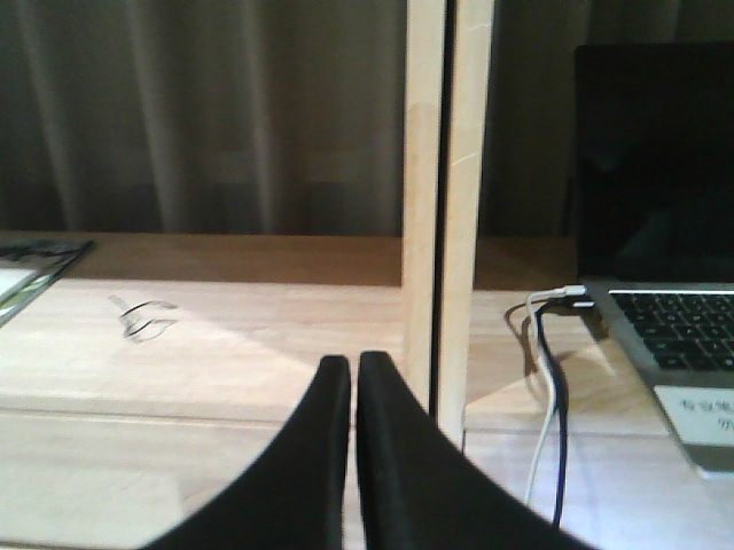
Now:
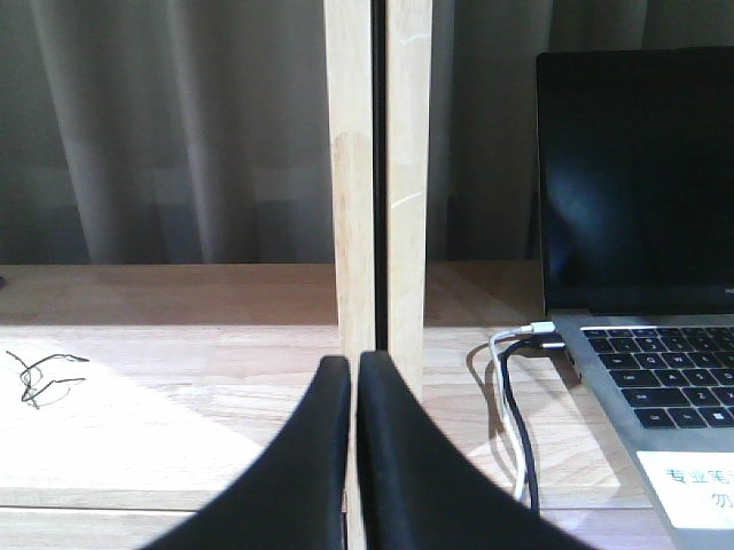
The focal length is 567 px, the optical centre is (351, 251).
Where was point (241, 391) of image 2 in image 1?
[309, 334]
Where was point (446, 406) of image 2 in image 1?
[486, 351]
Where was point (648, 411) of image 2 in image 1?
[666, 357]
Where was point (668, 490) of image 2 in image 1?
[679, 416]
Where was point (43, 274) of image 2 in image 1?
[125, 240]
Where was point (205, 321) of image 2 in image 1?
[272, 280]
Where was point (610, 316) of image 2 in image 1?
[636, 282]
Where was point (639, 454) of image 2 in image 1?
[656, 389]
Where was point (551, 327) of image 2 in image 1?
[581, 290]
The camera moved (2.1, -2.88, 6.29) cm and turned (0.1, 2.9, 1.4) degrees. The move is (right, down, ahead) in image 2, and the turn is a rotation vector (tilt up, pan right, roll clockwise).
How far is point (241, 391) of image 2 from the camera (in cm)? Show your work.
Match in image 1: (309, 334)
Lens distortion: small
With the camera's turn undone = (309, 334) rotated by (-0.1, -2.9, -1.4) degrees = (282, 337)
Disparity in y = 337 - 391 = -54 px
Pixels from centre = 337 - 251 = 86 px
Depth = (focal length * move down - pixels from centre * move ahead) / disparity = (567 * (-2.88) - 86 * 6.29) / (-54) = (-1632.96 - 540.94) / (-54) = -2173.9 / (-54) = 40.3 cm
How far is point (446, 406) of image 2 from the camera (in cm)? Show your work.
Match in image 1: (486, 351)
Lens distortion: small
With the camera's turn undone = (486, 351) rotated by (-0.1, -2.9, -1.4) degrees = (458, 348)
Disparity in y = 348 - 406 = -58 px
Pixels from centre = 348 - 251 = 97 px
Depth = (focal length * move down - pixels from centre * move ahead) / disparity = (567 * (-2.88) - 97 * 6.29) / (-58) = (-1632.96 - 610.13) / (-58) = -2243.09 / (-58) = 38.7 cm
